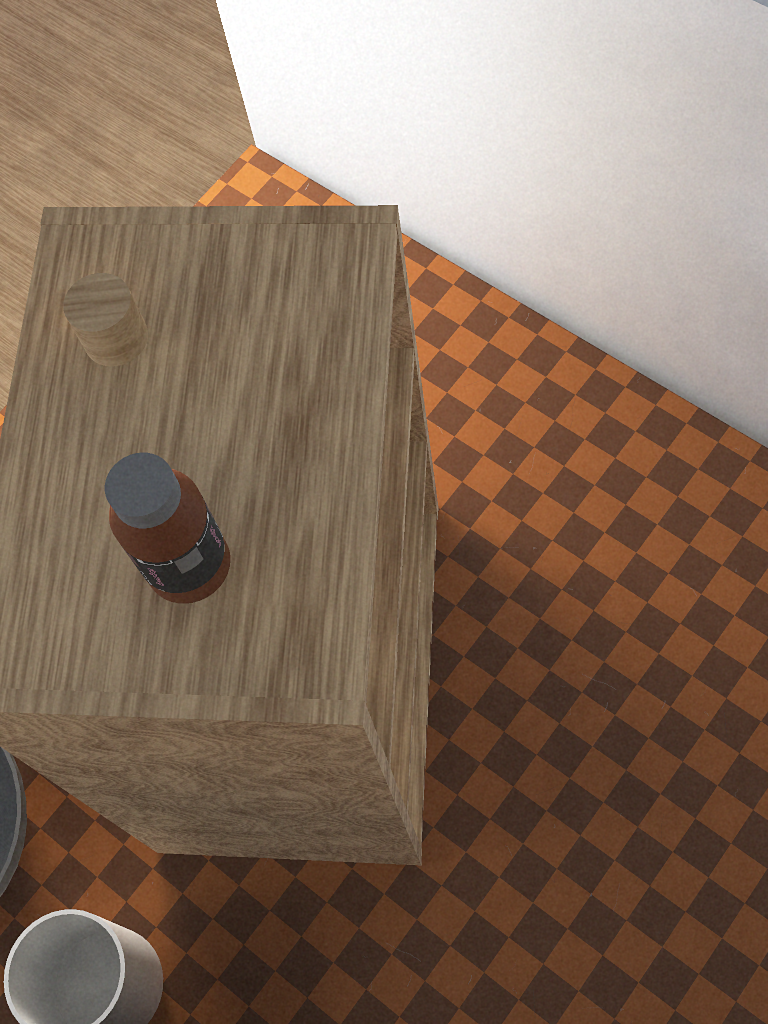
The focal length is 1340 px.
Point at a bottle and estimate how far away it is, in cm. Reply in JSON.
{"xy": [166, 528], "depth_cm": 58.0}
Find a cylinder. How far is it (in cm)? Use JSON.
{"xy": [106, 319], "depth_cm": 67.3}
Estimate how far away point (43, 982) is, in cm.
94.5
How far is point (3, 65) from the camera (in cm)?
223.9
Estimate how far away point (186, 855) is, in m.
1.00
